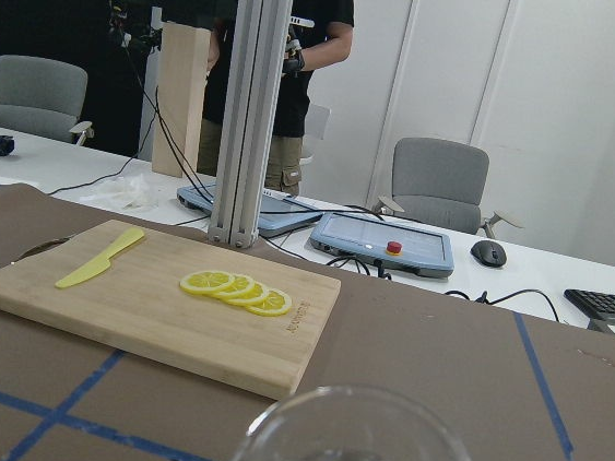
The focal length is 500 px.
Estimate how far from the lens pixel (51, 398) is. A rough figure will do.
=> 15 inches
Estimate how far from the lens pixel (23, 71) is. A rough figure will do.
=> 97 inches
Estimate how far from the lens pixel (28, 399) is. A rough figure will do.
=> 15 inches
